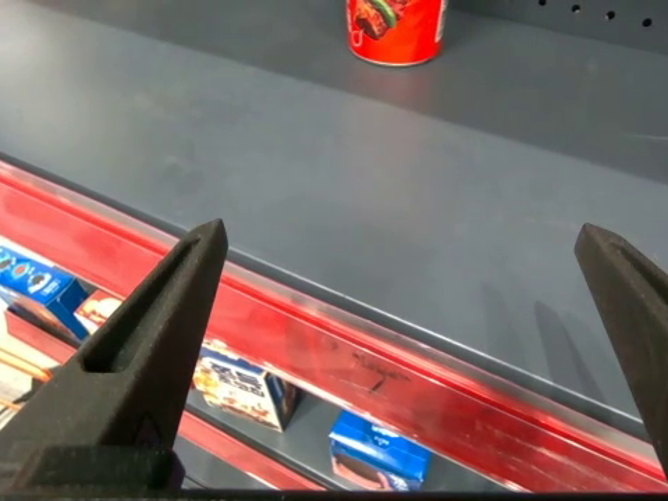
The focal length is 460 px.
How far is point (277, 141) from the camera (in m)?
0.242
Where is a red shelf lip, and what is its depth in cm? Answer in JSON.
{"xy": [490, 425], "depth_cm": 16.4}
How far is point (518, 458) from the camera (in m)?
0.167
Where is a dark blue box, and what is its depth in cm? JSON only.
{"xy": [379, 459], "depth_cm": 40.4}
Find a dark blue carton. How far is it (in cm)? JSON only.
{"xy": [35, 287], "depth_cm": 56.6}
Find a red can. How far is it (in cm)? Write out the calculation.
Pixel: (394, 27)
Endpoints: (348, 32), (441, 32)
Size in the image = 441 - 348 = 93 px
Actual size ~ 6.1 cm
Depth = focal length * actual size / size in the image = 460 * 6.1 / 93 = 30.2 cm
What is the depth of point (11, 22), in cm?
31.6
